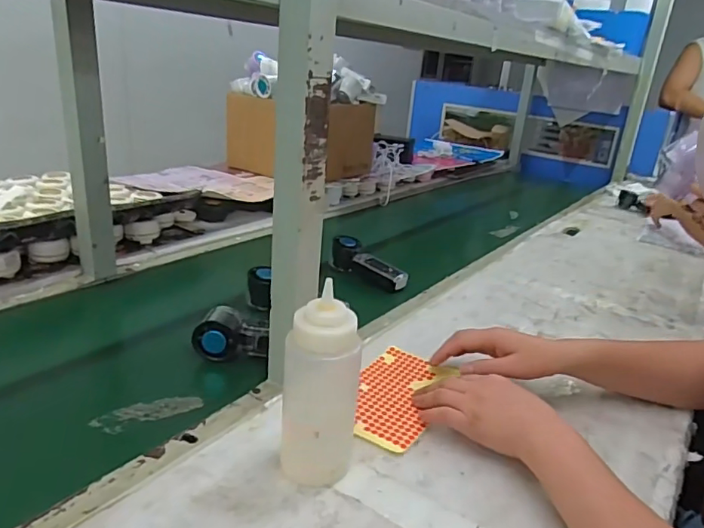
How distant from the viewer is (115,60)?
7.438ft

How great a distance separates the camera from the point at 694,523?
653mm

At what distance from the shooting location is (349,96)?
4.924ft

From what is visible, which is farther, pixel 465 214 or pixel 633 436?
pixel 465 214

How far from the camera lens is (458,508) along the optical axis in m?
0.48

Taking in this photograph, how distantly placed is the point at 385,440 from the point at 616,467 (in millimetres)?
249

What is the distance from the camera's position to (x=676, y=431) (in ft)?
2.05

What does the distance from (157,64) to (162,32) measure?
140mm

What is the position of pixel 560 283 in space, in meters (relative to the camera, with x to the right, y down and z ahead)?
(0.430, 0.040, 1.069)

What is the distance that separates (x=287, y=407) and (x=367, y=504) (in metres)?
0.12

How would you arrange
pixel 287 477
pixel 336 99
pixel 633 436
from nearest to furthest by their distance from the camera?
pixel 287 477 → pixel 633 436 → pixel 336 99

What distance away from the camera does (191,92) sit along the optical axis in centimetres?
255.0

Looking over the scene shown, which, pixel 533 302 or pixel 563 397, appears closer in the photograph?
pixel 563 397

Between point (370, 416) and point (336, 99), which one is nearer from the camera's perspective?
point (370, 416)

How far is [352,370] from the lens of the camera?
0.48m

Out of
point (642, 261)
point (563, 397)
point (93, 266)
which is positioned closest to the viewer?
point (563, 397)

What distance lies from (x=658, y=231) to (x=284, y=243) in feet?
4.71

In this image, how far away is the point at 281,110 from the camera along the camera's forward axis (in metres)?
0.54

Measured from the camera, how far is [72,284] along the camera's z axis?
880mm

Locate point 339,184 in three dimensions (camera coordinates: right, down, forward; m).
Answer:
(-0.033, -0.224, 1.479)

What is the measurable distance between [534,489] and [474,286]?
1.754ft

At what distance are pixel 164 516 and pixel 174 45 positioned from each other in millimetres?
2388

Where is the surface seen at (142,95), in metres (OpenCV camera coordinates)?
(-0.955, -0.769, 2.420)
